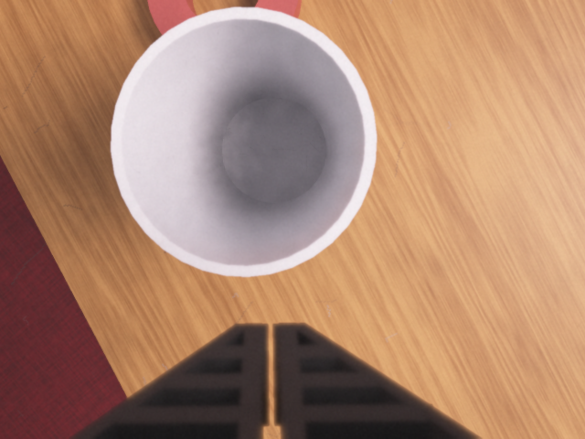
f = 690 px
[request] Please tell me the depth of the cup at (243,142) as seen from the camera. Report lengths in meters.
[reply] About 0.297 metres
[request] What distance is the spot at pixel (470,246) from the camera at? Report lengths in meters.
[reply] About 0.300 metres
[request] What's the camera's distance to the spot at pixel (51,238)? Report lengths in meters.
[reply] About 0.310 metres
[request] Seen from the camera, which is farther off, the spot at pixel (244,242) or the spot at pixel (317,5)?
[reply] The spot at pixel (317,5)
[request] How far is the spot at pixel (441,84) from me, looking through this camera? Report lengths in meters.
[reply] About 0.295 metres
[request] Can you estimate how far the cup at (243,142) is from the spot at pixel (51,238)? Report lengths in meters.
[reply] About 0.099 metres
